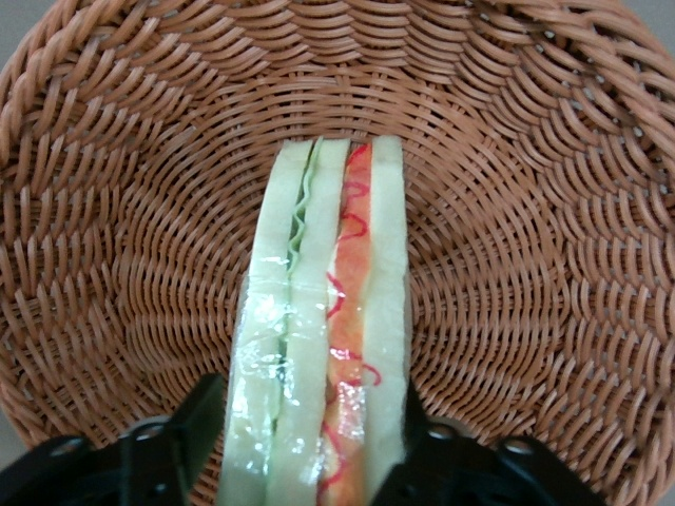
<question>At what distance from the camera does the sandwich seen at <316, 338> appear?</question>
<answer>around 11.8 centimeters</answer>
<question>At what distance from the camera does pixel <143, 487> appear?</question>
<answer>around 8.5 centimeters</answer>
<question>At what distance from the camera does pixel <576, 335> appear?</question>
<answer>around 18.5 centimeters</answer>
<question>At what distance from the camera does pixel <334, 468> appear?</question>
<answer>around 10.8 centimeters</answer>
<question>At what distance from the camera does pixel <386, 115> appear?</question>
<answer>around 17.2 centimeters</answer>
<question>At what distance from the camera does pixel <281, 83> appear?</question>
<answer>around 17.1 centimeters</answer>
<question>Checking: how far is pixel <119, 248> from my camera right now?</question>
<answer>around 20.0 centimeters</answer>
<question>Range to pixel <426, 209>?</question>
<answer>around 17.9 centimeters</answer>
